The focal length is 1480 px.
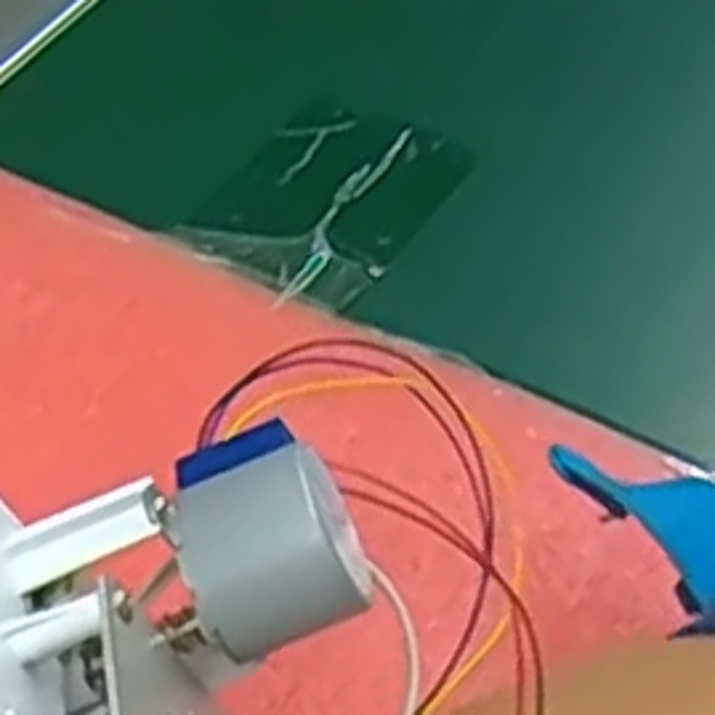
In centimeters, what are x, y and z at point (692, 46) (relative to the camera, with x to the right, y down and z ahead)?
(11.0, -10.2, 48.3)

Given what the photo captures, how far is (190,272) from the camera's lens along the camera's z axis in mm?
373

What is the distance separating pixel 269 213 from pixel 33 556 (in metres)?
0.224

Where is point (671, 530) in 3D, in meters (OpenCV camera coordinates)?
(0.053, 0.029, 0.253)

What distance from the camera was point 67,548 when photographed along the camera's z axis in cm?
18.8

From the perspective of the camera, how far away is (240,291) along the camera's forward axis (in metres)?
0.371

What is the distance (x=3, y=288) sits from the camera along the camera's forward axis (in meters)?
0.361

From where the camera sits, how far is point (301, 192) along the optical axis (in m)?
0.410

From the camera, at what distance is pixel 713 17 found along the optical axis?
1.591ft

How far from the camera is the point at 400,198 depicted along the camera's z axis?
1.347ft

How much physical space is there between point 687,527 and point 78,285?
0.173 meters

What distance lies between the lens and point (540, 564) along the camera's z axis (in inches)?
12.63

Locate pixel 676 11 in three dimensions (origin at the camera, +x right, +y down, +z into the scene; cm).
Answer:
(10.7, -11.5, 48.9)

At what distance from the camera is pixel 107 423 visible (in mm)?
342
